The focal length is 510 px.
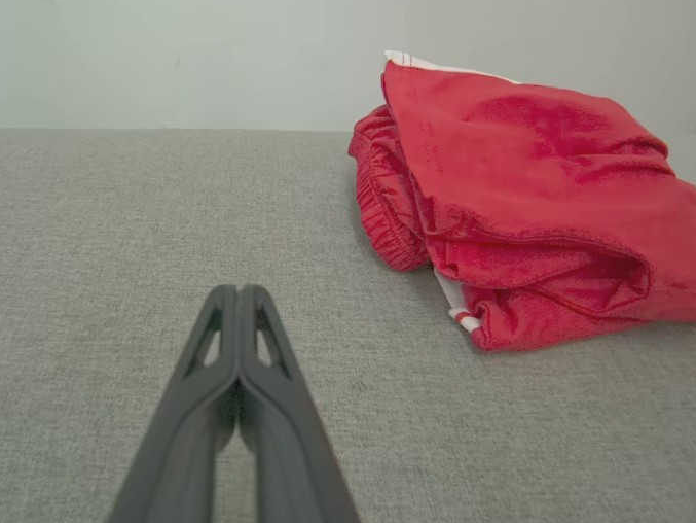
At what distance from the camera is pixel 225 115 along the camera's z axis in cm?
65.5

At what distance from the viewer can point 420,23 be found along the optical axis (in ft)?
2.029

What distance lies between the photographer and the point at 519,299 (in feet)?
0.762

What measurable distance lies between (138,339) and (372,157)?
0.147 m

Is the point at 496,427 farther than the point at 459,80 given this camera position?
No

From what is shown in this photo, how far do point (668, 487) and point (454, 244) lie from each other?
0.354 ft

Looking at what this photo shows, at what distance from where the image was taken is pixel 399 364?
21.3 centimetres

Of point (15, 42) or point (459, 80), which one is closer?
point (459, 80)

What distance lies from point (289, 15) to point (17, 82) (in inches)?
14.29

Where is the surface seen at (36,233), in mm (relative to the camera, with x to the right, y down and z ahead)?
(-171, -15, 254)

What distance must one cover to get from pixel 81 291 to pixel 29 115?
20.94 inches

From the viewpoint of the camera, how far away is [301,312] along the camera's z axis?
226 mm

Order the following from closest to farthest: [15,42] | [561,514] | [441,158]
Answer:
[561,514], [441,158], [15,42]

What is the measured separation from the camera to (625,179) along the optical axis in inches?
10.61

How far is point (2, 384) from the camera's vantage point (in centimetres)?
18.3

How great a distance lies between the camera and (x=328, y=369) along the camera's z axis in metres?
0.206

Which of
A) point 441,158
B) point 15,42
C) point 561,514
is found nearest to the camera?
point 561,514

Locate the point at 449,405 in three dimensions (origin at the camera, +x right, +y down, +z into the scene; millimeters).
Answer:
(36, 53, 203)

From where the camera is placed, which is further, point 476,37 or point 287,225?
point 476,37

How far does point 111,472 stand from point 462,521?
114 mm

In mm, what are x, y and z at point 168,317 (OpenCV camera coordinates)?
(-79, 25, 216)

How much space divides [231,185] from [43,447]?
182 millimetres

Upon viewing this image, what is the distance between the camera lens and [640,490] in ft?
0.633
